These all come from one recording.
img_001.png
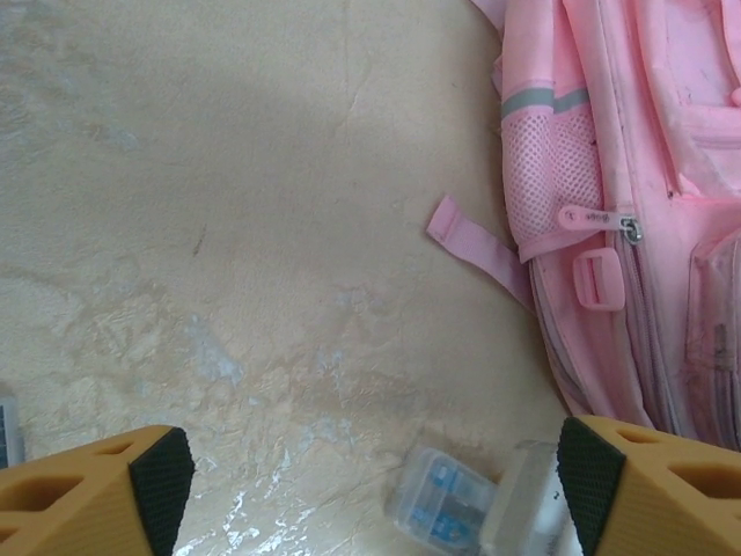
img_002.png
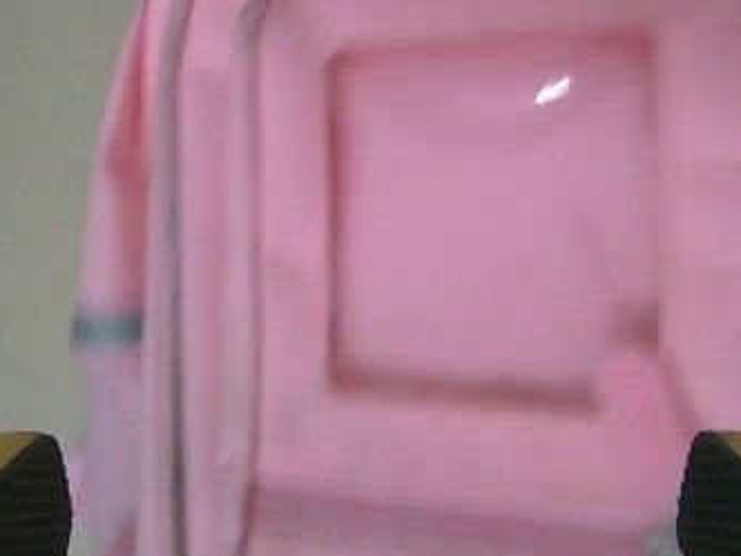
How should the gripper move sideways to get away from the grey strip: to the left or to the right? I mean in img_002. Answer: right
